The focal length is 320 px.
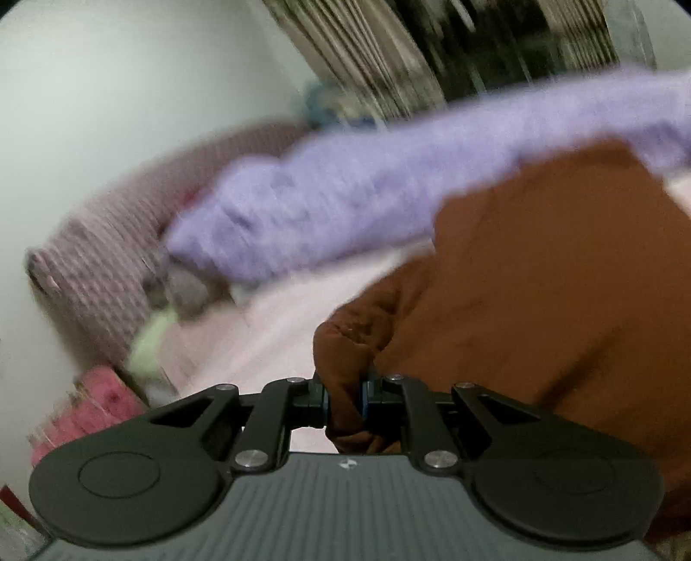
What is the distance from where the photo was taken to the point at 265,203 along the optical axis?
796 mm

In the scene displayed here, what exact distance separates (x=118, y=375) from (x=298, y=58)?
273.8 centimetres

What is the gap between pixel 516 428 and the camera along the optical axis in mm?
62

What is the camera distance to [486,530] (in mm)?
37

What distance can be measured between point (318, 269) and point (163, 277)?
51.2cm

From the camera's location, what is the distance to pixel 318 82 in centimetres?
230.7

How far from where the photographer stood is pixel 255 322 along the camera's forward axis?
1.812ft

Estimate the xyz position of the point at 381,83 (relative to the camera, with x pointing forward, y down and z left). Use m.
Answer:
(1.952, -1.474, -0.235)

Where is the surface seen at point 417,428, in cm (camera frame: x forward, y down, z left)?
(6.9, 3.2, -1.6)

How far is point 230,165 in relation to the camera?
136.3cm

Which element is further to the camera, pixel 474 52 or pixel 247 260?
pixel 474 52

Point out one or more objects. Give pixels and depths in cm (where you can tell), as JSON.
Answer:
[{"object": "brown garment", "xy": [539, 302]}, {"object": "window", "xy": [454, 39]}, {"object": "quilted mauve headboard", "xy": [108, 258], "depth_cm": 86.6}]

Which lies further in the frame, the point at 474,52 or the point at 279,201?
the point at 474,52

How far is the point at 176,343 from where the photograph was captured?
2.379 feet

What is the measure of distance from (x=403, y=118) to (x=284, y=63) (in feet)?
4.189

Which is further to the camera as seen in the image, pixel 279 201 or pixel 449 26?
pixel 449 26

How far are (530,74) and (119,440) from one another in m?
4.107

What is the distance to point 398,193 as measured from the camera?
21.17 inches
